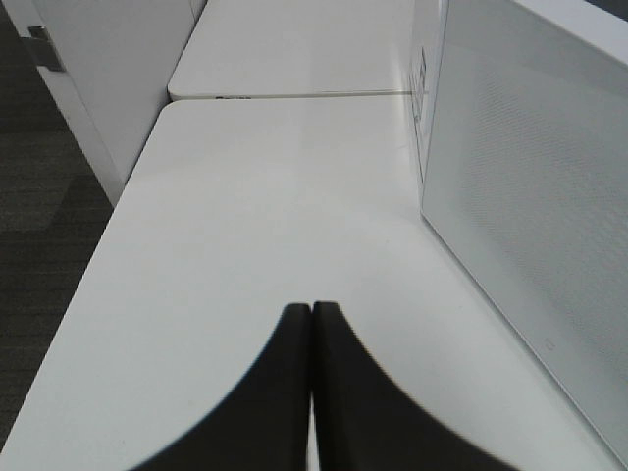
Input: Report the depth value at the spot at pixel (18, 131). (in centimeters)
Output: 173.6 centimeters
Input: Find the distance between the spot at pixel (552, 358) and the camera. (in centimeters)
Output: 35.6 centimeters
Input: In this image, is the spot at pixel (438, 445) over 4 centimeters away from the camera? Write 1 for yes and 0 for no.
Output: 1
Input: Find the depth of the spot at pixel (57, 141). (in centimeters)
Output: 166.9 centimeters
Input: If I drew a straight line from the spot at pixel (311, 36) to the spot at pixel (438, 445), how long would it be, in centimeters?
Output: 73.9 centimeters
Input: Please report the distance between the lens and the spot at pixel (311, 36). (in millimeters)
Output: 739 millimeters
